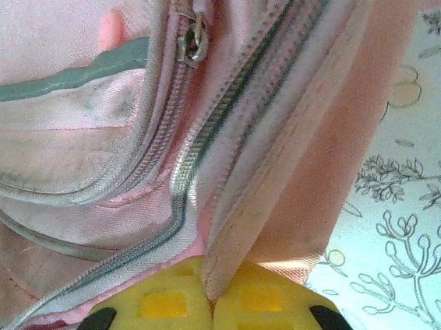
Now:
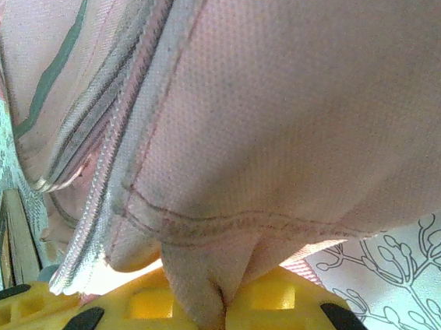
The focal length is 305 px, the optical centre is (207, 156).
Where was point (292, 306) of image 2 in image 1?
on the gripper
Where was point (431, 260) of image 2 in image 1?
out of view
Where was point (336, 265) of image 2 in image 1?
[386, 312]
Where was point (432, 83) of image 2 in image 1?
out of view
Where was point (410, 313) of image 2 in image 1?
out of view
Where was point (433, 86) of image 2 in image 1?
out of view
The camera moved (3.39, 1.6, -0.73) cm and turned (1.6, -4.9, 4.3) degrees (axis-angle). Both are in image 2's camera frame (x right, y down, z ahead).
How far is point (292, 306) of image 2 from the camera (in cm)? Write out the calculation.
Same point in image 1: it moves with the camera, so can't triangulate
Estimated depth ~ 6.5 cm
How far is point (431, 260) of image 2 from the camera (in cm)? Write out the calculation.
Same point in image 1: out of view, so can't triangulate
Estimated depth ~ 9.4 cm
